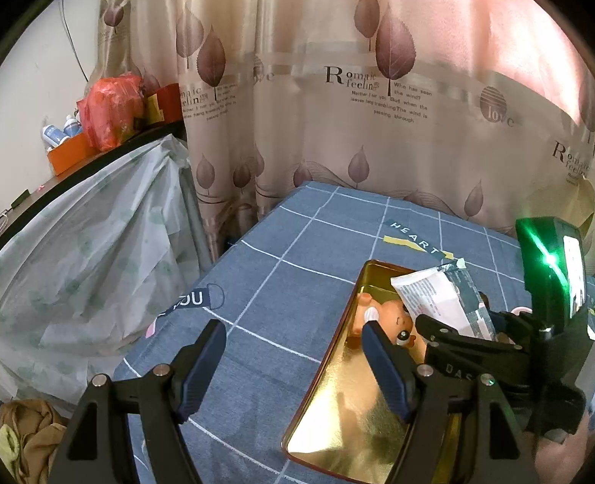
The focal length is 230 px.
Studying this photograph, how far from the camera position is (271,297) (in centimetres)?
29.6

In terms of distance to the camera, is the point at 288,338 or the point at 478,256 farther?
the point at 478,256

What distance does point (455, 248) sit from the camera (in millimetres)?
366

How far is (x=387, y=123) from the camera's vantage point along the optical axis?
1.336 ft

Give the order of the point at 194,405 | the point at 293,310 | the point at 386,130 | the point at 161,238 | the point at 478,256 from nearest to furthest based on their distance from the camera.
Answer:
1. the point at 194,405
2. the point at 293,310
3. the point at 478,256
4. the point at 386,130
5. the point at 161,238

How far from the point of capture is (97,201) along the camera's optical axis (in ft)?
1.38

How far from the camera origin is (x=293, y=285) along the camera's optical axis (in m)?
0.31

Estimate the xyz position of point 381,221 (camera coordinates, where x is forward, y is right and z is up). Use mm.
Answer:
(437, 164, 42)

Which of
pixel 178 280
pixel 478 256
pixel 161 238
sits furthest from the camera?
pixel 178 280

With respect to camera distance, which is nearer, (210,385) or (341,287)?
(210,385)

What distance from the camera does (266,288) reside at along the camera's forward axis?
0.31 meters

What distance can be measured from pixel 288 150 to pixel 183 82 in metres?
0.31

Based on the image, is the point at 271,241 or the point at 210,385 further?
the point at 271,241

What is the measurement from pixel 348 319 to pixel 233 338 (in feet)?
0.43

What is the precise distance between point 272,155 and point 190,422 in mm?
542

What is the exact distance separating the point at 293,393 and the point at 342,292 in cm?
14.8

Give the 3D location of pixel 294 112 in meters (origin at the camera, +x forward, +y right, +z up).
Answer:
(0.483, -0.006, 0.302)

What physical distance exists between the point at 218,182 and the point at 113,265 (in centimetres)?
38.2

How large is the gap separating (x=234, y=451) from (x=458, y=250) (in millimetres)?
455

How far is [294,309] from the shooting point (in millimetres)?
280

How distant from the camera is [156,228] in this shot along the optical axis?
1.870ft

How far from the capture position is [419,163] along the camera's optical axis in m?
0.43

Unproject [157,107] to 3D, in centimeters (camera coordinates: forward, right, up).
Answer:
(54.4, -43.3, 43.3)
